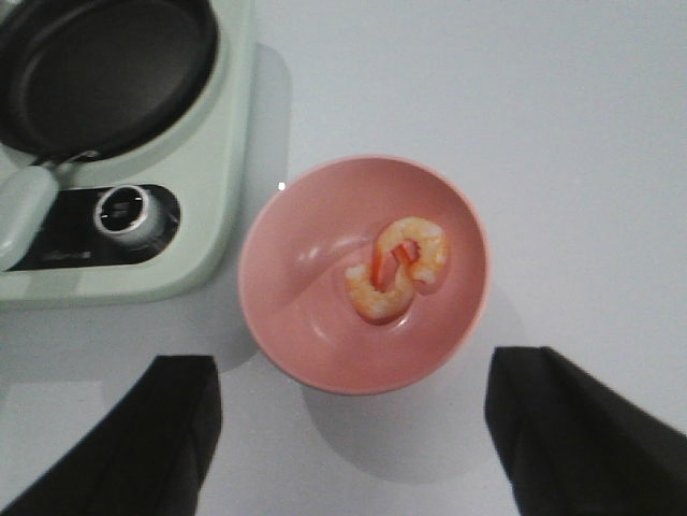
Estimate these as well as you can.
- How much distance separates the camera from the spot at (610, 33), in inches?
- 15.0 in.
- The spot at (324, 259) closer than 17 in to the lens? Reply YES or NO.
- YES
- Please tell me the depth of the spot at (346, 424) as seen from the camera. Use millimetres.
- About 308 mm from the camera.
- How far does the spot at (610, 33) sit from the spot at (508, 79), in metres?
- Best guess: 0.080 m.
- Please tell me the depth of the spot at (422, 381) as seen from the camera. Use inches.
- 12.2 in from the camera.
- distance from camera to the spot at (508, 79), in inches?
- Somewhere near 14.9 in.
